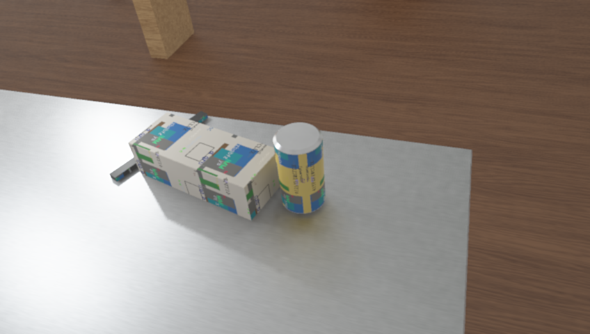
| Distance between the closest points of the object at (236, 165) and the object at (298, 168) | 0.013 m |
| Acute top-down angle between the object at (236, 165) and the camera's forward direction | 55 deg |
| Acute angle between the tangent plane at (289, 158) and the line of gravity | 0 deg |
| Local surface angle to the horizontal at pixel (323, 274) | 0 deg |
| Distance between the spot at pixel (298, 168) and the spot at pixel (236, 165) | 0.104 m |
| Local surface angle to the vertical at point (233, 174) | 90 deg |
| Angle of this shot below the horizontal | 42 deg |
